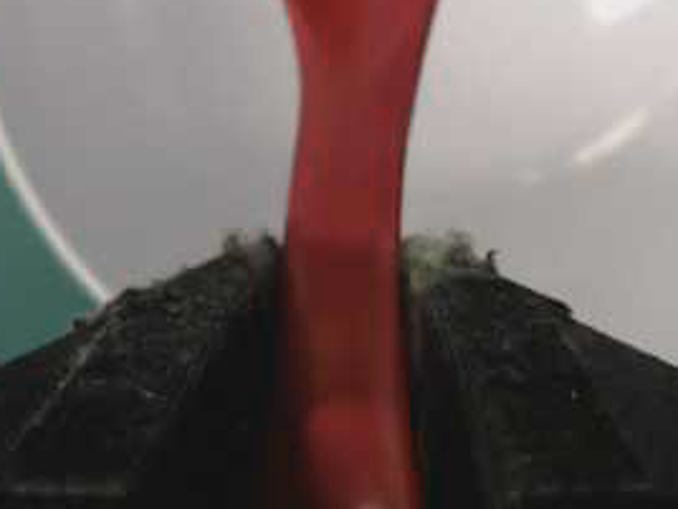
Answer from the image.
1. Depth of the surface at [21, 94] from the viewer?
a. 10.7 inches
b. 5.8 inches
a.
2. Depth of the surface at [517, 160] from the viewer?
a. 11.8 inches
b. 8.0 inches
a.
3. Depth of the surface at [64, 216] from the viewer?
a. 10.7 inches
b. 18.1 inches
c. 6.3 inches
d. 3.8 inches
a.
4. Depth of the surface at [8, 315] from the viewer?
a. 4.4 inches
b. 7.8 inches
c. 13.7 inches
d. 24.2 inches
c.
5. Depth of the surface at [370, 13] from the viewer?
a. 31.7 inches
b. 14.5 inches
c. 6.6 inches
c.
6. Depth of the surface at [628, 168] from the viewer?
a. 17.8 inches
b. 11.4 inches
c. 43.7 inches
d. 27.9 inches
b.
